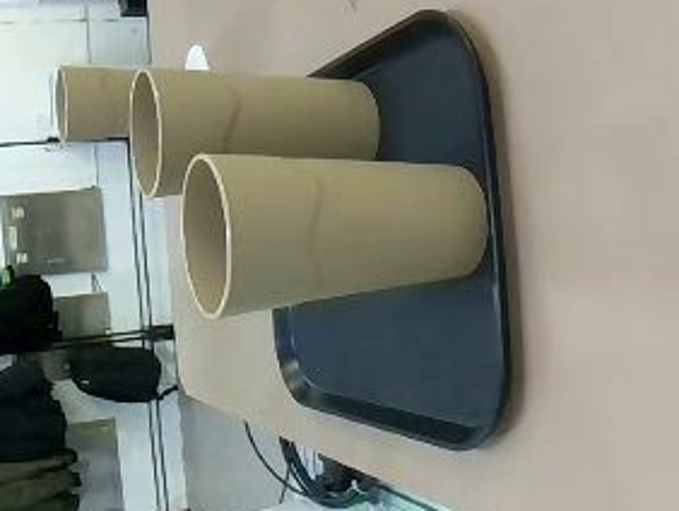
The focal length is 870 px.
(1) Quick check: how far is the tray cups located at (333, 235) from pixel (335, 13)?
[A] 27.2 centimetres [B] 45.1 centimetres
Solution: A
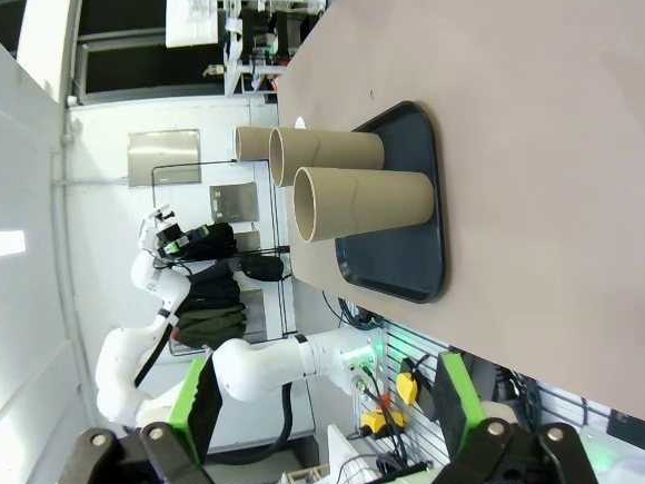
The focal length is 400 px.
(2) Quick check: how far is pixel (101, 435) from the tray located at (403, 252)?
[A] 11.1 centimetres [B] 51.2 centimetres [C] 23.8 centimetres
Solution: B
